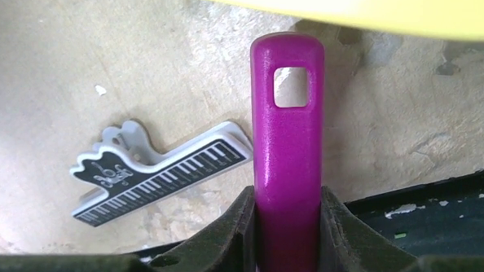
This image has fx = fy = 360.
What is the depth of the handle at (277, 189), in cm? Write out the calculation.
Physical size ≈ 2.1 cm
Edge pixels: (255, 189), (319, 189)
Size in the image = 319 − 255 = 64 px
Depth = focal length × physical size ÷ size in the image = 360 × 2.1 ÷ 64 = 11.8 cm
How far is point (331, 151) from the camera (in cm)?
14.8
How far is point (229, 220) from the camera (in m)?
0.105
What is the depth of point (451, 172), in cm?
13.4
